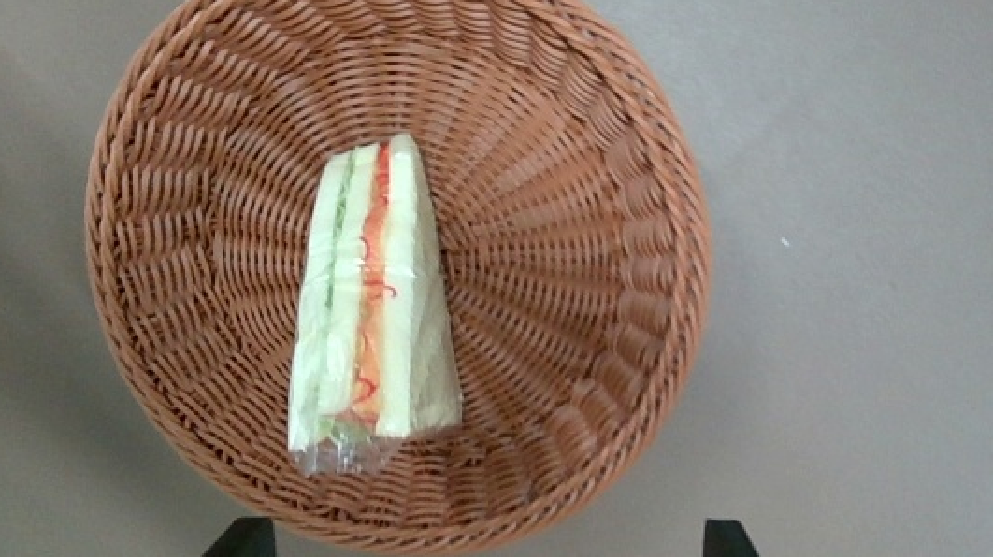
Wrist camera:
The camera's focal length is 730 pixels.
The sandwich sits 0.292 metres from the camera.
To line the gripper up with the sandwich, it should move 0.058 metres left and 0.024 metres up.
